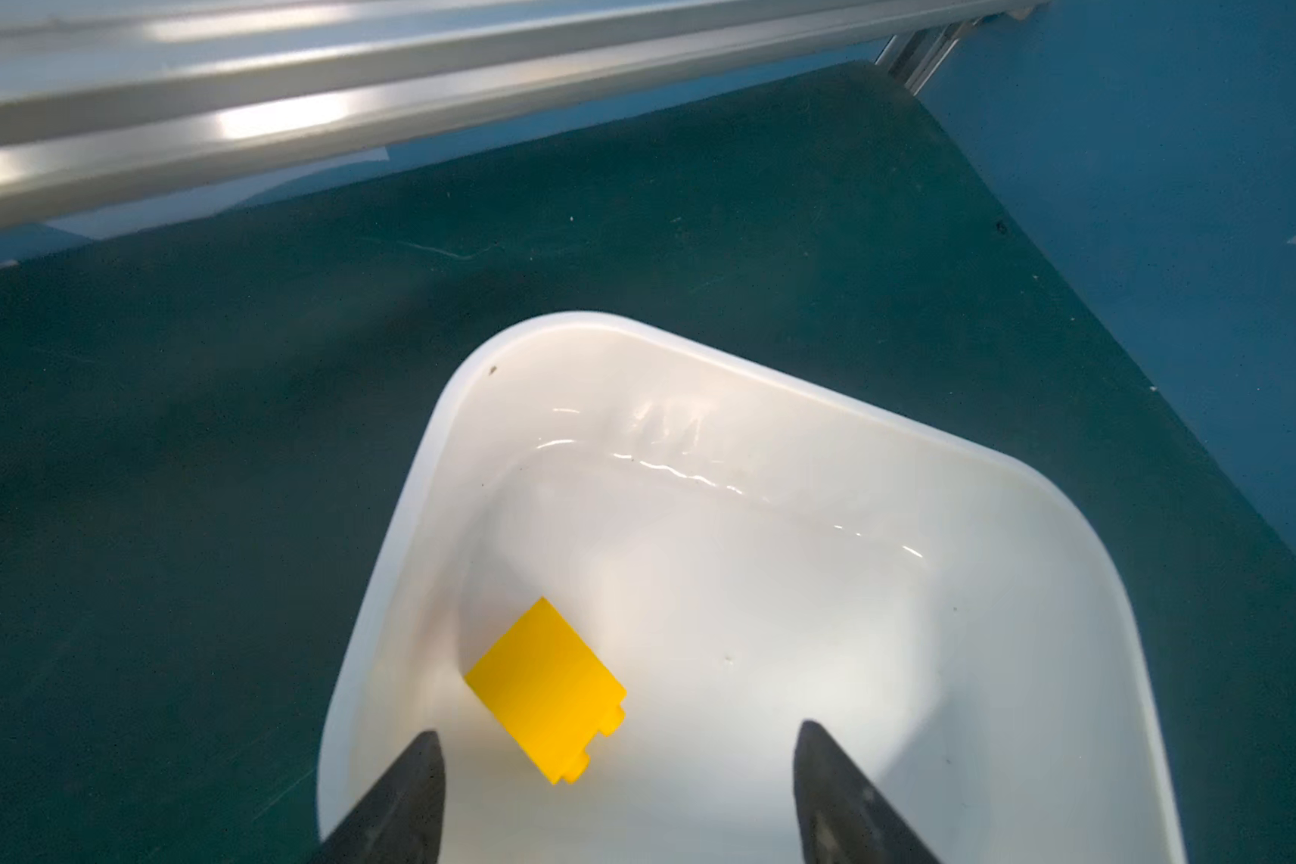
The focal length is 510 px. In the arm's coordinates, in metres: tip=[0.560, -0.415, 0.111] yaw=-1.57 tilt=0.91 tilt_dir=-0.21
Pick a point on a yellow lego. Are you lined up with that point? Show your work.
Yellow lego: pixel (545, 691)
Going straight down, the gripper lands at: (565, 721)
Gap right in the picture ≈ -0.006 m
Gap up in the picture ≈ 0.008 m
Picture right, in the arm's axes = (cos(yaw), sin(yaw)) = (cos(-1.57), sin(-1.57)) = (0.001, -1.000)
Picture up, in the arm's axes = (-sin(yaw), cos(yaw)) = (1.000, 0.001)
Move = gap right · picture right + gap up · picture up = -0.006 · (0.001, -1.000) + 0.008 · (1.000, 0.001) = (0.008, 0.006) m
Goal = tip + move = (0.560, -0.415) + (0.008, 0.006) = (0.568, -0.409) m
Length of the move = √(0.008² + 0.006²) = 0.010 m
Lined up (within 0.02 m)? 0.010 < 0.02, so yes
